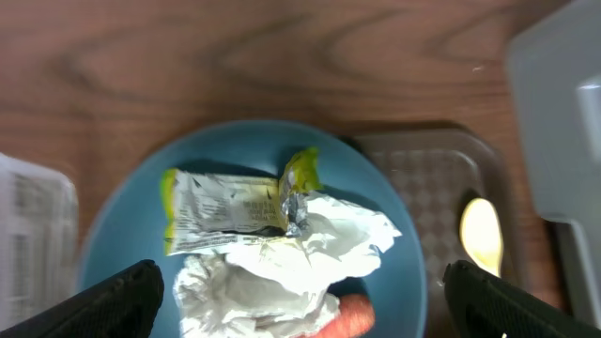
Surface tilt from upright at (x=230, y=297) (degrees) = 85
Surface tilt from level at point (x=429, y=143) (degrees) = 22
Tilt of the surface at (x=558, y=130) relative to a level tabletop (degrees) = 85
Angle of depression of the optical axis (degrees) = 78
